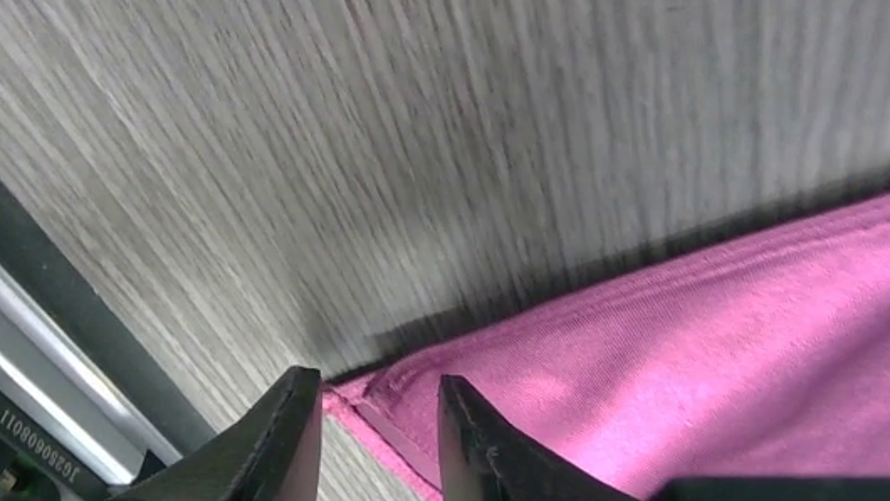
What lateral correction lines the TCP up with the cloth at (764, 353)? Right: 3.2 in.
